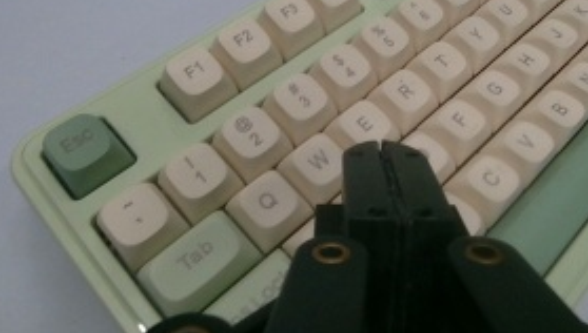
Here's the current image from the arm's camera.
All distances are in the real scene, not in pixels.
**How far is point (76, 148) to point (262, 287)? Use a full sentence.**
A straight line from point (76, 148) to point (262, 287) would be 6.2 centimeters long.

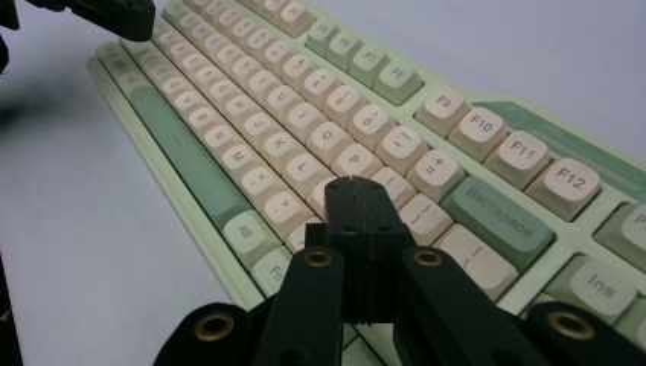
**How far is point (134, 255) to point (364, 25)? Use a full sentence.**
A straight line from point (134, 255) to point (364, 25) would be 21.6 centimeters long.

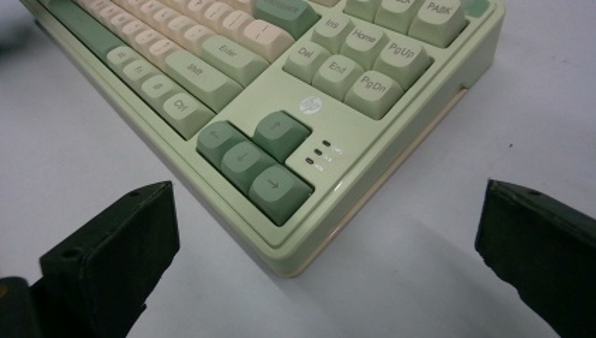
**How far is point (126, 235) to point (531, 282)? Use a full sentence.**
A straight line from point (126, 235) to point (531, 282) would be 9.2 centimeters long.

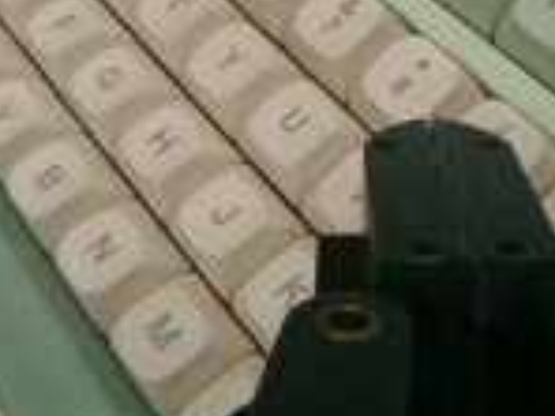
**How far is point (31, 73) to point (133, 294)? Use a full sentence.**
A straight line from point (31, 73) to point (133, 294) would be 5.7 centimeters long.

